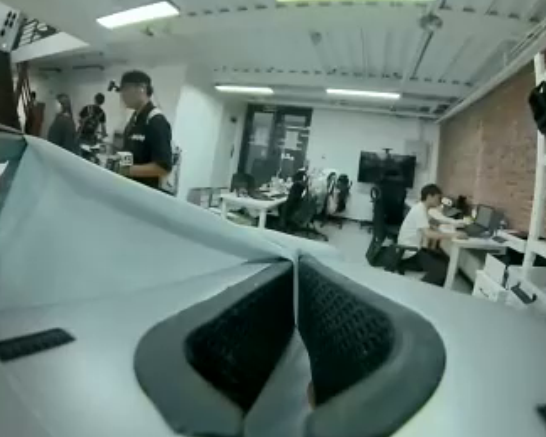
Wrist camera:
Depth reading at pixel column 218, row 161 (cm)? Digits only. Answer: 525
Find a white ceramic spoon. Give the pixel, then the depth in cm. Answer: Not in frame.
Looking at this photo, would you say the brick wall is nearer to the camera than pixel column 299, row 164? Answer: Yep.
